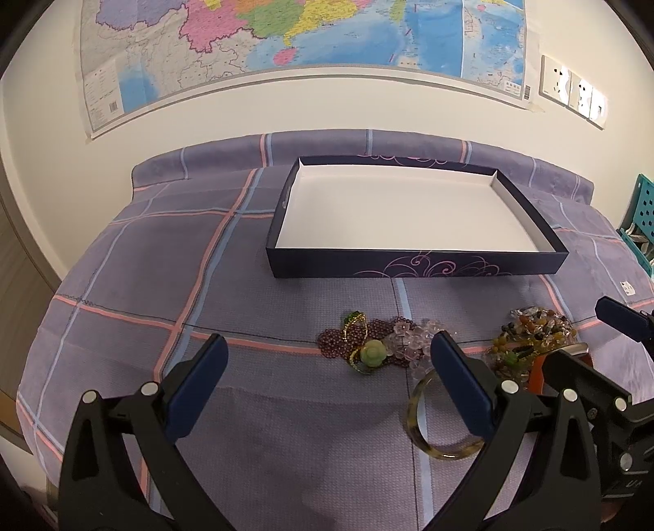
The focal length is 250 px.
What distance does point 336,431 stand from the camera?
0.388 ft

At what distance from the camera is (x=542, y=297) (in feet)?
0.567

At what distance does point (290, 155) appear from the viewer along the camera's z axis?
0.377 meters

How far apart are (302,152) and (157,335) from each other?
1.088ft

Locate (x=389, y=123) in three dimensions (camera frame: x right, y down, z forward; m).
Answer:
(0.099, -0.228, 0.355)

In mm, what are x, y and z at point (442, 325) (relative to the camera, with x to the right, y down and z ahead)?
(83, 44, 165)

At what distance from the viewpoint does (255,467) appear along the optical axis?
0.330ft

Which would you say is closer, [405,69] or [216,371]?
[216,371]

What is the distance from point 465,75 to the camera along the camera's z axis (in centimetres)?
27.3

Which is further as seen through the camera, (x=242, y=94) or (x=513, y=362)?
(x=242, y=94)

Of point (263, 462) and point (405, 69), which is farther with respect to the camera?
point (405, 69)

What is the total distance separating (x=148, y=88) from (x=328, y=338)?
1.713ft

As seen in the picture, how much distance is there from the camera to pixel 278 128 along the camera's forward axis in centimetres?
36.9

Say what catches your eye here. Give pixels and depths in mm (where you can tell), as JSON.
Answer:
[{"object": "greenish bangle", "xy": [425, 425]}, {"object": "bed", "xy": [123, 266], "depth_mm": 213}]

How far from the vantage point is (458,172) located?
307 mm

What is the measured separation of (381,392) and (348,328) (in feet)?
0.157

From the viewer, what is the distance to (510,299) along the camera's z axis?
0.176 meters

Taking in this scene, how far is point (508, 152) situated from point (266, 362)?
19.67 inches
